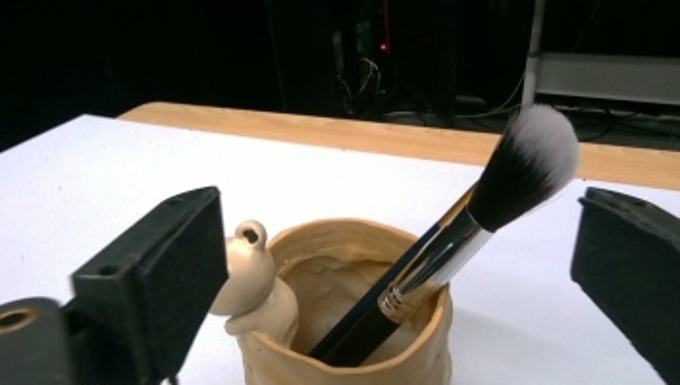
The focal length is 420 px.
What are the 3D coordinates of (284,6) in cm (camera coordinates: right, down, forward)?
(-17.6, -59.1, 133.8)

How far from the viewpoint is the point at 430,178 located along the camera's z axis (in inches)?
13.16

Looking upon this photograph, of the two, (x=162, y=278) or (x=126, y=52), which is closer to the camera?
(x=162, y=278)

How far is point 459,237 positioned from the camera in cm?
12.6

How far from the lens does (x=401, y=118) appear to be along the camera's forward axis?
181.5 cm

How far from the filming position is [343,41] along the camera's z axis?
177.8 centimetres

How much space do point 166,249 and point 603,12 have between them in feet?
5.349

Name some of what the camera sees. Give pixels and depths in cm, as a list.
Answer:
- pot (363, 370): 11.7 cm
- makeup brush (455, 241): 12.7 cm

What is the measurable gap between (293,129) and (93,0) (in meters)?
1.102

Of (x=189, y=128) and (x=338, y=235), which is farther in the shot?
(x=189, y=128)

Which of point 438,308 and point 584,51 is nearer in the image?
point 438,308

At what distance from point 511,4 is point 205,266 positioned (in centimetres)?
167.9

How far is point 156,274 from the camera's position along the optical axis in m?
0.068

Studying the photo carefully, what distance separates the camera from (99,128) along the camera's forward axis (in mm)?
526

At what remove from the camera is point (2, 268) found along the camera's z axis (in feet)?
1.039

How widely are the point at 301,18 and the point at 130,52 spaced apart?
0.551 metres

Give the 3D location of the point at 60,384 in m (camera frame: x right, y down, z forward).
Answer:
(-0.032, 0.022, 0.049)

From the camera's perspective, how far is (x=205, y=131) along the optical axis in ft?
1.689
